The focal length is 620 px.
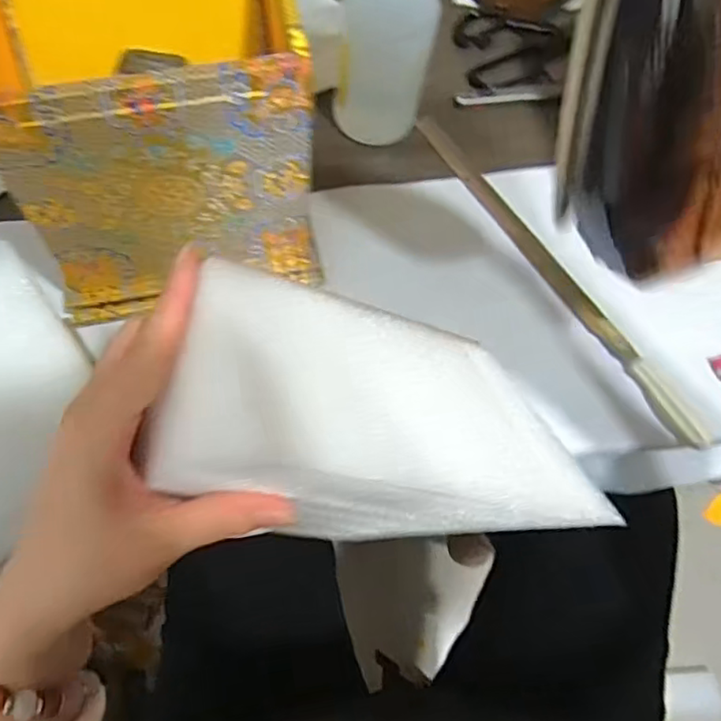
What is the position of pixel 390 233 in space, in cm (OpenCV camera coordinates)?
(2.5, -11.2, 55.0)

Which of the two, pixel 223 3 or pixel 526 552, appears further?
pixel 526 552

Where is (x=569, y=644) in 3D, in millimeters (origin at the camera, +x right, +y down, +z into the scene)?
(178, 244, 547)

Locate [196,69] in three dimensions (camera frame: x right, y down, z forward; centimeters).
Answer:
(-8.6, -15.0, 31.5)

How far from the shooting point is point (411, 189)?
54.9cm

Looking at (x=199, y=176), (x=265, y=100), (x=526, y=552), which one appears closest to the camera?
(x=265, y=100)

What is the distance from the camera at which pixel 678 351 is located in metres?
0.669

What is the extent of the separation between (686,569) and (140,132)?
1.286m

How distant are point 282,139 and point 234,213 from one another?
0.072 meters

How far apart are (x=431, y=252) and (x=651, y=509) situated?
0.986 feet

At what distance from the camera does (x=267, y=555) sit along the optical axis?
0.531 meters

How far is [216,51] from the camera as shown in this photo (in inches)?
16.28

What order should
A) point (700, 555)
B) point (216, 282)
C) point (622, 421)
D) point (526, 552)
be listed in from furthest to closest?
point (700, 555) → point (526, 552) → point (622, 421) → point (216, 282)

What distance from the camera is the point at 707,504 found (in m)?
1.247

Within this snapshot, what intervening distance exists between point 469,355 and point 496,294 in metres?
0.231

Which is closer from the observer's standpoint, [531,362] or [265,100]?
[265,100]

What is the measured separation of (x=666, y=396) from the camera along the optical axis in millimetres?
501

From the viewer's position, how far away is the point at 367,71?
52.8 cm

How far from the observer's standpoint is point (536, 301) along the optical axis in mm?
523

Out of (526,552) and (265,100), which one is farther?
(526,552)

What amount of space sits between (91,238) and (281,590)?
32.5 centimetres

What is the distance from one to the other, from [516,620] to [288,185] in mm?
432

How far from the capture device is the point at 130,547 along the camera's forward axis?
24.5cm
